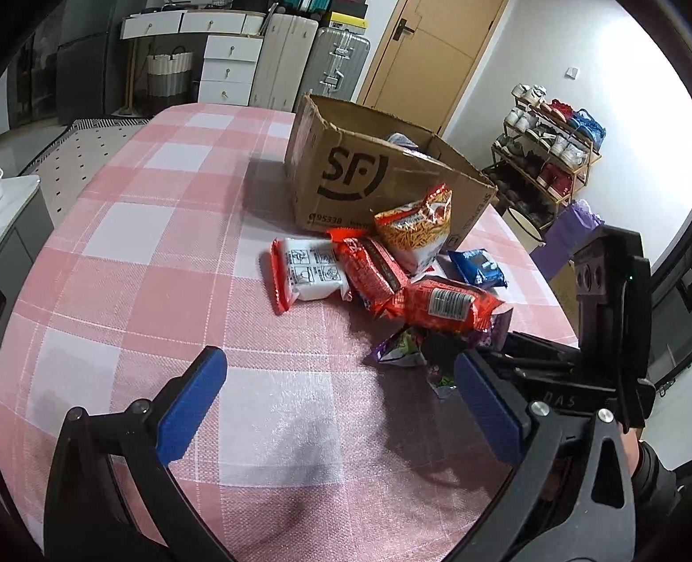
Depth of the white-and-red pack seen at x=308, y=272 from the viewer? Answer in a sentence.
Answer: The camera is 0.224 metres from the white-and-red pack seen at x=308, y=272.
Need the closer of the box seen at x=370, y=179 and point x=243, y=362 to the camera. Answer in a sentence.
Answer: Point x=243, y=362 is closer.
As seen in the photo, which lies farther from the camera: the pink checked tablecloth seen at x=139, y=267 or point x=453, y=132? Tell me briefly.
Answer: Farther: point x=453, y=132
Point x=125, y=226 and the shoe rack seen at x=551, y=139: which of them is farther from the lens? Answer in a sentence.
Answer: The shoe rack seen at x=551, y=139 is further away.
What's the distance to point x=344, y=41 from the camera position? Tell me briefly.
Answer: 1.518 metres, roughly.
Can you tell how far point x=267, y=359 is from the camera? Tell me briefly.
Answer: Somewhere near 0.191 metres.
